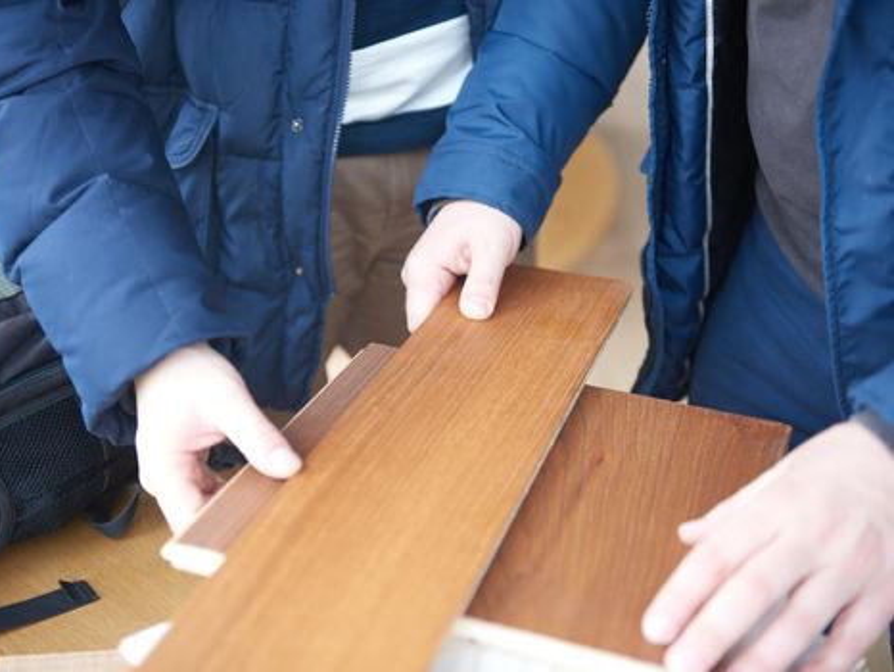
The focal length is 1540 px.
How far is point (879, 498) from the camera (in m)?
0.899
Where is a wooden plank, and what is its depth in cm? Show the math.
Position in the image: (618, 515)
Opposite edges: (511, 626), (714, 411)
Span in the image = √((714 - 511)² + (626 - 411)²) = 296 px
True span ≈ 18.6 cm
Depth = focal length × true span / span in the image = 1540 × 18.6 / 296 = 96.8 cm
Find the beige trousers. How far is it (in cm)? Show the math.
Position in the image: (371, 250)
Opposite edges: (317, 388), (384, 154)
Span in the image = √((384 - 317)² + (388 - 154)²) = 243 px
True span ≈ 23.5 cm
Depth = focal length × true span / span in the image = 1540 × 23.5 / 243 = 148.9 cm
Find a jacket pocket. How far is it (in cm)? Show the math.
Position in the image: (190, 158)
Opposite edges: (173, 89), (215, 264)
Span in the image = √((215 - 173)² + (264 - 89)²) = 180 px
True span ≈ 15.1 cm
Depth = focal length × true span / span in the image = 1540 × 15.1 / 180 = 129.2 cm
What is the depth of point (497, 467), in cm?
96.5
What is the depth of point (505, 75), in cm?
124.6
